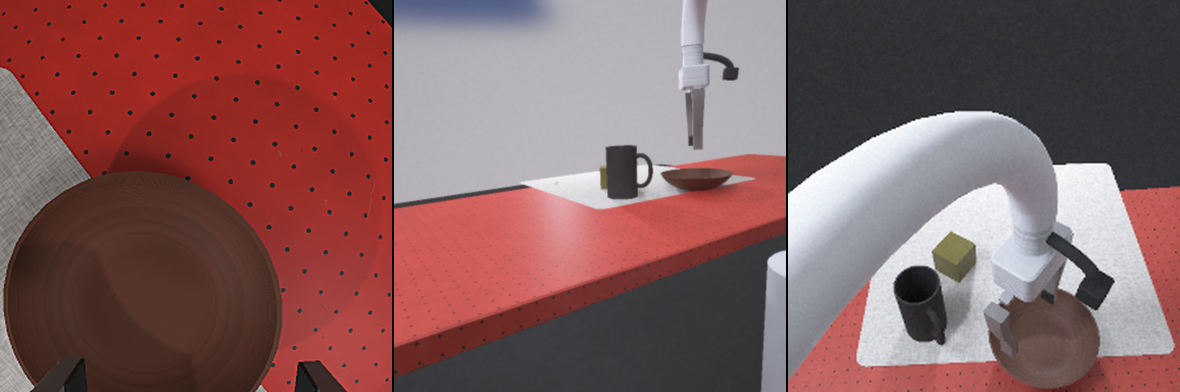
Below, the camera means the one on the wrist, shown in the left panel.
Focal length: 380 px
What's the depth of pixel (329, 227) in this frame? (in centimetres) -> Roughly 23.0 cm
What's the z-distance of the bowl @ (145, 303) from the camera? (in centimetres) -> Roughly 22.4 cm
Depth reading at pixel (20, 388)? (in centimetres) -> Roughly 22.6 cm
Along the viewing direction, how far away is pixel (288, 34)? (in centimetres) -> Roughly 23.3 cm
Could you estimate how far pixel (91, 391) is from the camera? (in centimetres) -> Roughly 20.9 cm
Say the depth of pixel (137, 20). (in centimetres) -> Roughly 23.3 cm
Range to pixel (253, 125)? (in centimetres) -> Roughly 23.1 cm
